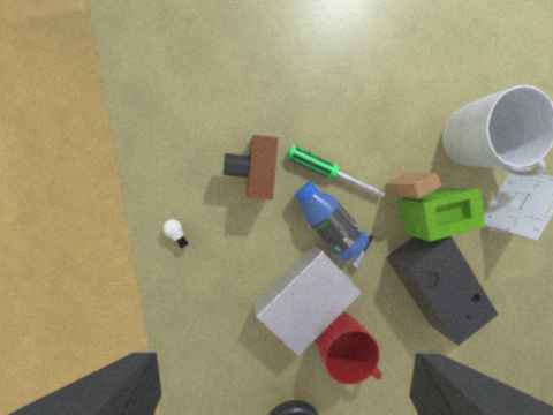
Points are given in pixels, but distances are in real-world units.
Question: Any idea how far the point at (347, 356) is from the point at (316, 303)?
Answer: 12 cm

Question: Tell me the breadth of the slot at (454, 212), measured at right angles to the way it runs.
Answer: 3 cm

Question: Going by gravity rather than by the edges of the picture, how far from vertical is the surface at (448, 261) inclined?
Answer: 90 deg

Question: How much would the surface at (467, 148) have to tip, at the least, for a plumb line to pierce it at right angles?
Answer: 87 deg

